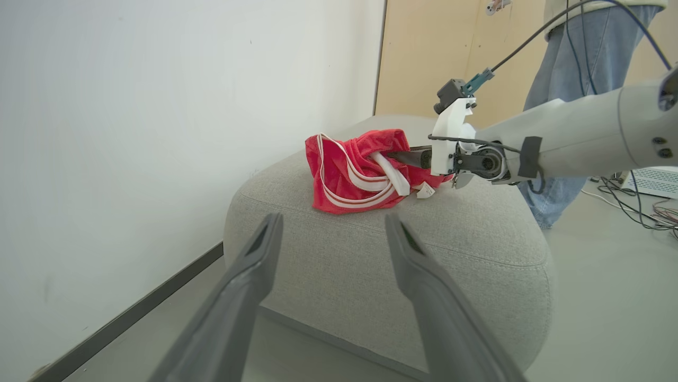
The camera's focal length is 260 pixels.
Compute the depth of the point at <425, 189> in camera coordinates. 409 millimeters
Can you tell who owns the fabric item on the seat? No, the photo can't show that.
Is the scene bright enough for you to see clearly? Yes, it's brightly and evenly lit.
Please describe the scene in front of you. A red garment with white stripes lies bunched up on a rounded grey upholstered seat beside a white wall. A white robot arm reaches in from the right with its gripper at the garment, and a person in jeans stands behind it. Your own two gripper fingers are visible in the foreground.
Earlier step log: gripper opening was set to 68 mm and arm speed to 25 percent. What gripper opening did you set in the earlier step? The gripper opening was set to 68 mm.
